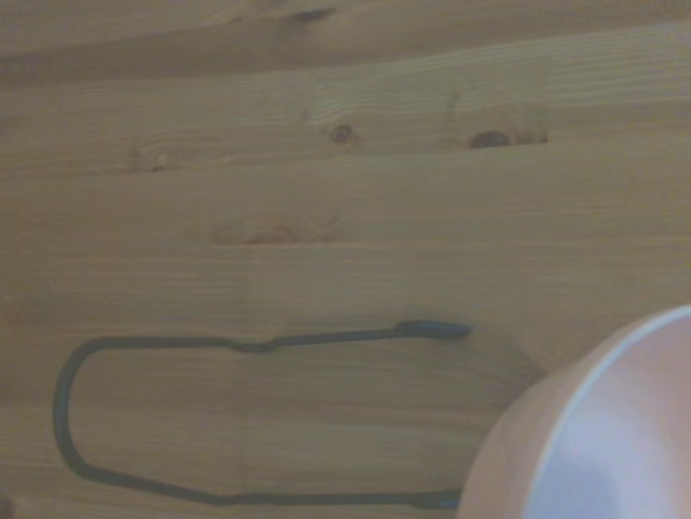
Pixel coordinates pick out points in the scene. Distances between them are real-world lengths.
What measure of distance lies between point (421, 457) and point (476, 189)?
12.3 centimetres

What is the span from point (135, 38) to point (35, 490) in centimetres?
25.1

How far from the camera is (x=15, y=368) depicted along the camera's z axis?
1.182 ft

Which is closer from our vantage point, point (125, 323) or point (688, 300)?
point (688, 300)

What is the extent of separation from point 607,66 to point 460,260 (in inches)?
4.33

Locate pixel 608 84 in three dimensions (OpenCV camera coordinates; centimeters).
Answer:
(11.9, -8.0, 30.2)

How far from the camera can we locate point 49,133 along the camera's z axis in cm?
38.7

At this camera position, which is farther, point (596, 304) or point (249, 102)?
point (249, 102)

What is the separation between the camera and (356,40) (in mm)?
347

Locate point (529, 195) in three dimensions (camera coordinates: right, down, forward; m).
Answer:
(0.084, -0.031, 0.300)

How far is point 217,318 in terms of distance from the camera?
333 millimetres

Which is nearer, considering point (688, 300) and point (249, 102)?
point (688, 300)

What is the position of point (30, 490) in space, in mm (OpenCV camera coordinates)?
(-159, 116, 341)

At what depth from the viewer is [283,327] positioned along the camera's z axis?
1.054 feet

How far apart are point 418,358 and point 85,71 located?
25.5 centimetres

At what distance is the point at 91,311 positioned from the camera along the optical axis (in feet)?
1.164

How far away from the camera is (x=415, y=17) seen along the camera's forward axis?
0.340 metres

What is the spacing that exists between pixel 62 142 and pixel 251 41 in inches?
4.85

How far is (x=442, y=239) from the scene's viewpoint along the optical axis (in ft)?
1.008

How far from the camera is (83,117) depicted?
0.382m

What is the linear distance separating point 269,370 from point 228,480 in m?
0.054
